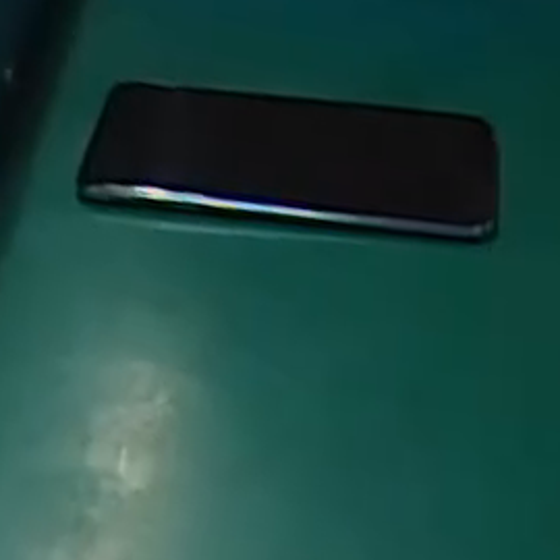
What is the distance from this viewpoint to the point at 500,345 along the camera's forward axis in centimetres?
51.3

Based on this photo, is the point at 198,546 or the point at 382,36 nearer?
the point at 198,546

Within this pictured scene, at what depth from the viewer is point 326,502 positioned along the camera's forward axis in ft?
1.508

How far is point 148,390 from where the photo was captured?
1.567ft

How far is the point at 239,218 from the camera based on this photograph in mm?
537

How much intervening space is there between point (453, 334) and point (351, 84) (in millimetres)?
141

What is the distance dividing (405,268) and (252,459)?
0.103 meters

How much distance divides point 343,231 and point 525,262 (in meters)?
0.067

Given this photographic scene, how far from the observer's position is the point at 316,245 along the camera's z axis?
53.3cm

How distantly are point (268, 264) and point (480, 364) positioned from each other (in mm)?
85

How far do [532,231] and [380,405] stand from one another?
9.3cm

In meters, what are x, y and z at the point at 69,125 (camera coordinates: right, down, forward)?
(-0.084, -0.061, 0.574)

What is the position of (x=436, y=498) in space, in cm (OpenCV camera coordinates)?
(4.9, 6.9, 46.6)

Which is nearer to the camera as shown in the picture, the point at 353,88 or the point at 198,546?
the point at 198,546

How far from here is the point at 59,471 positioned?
1.458 feet

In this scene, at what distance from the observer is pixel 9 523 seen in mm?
426

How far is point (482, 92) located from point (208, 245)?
143mm

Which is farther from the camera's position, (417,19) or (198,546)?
(417,19)

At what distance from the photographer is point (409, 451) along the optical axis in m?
0.488

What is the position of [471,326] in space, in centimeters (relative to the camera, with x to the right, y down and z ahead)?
(6.8, 1.6, 51.8)

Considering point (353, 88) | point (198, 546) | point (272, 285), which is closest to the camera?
point (198, 546)

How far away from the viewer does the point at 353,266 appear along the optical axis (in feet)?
1.739

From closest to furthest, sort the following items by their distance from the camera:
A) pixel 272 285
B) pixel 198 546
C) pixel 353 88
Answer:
pixel 198 546 → pixel 272 285 → pixel 353 88
